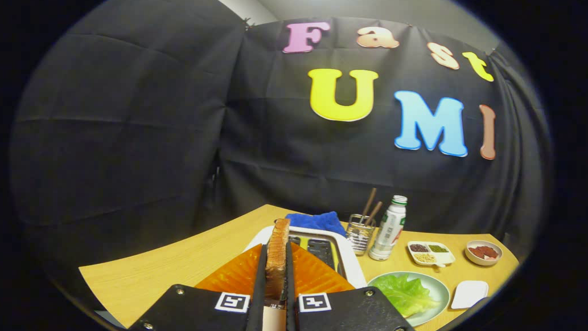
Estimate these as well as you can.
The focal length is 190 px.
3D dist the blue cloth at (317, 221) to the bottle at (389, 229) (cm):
20.9
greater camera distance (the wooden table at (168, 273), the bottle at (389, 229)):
bottle
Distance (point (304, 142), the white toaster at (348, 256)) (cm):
70.5
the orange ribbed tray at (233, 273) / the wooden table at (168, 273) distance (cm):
33.5
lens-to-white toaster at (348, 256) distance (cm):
18.0
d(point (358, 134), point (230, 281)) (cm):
78.9
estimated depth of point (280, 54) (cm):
90.1
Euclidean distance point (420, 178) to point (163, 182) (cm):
112.8
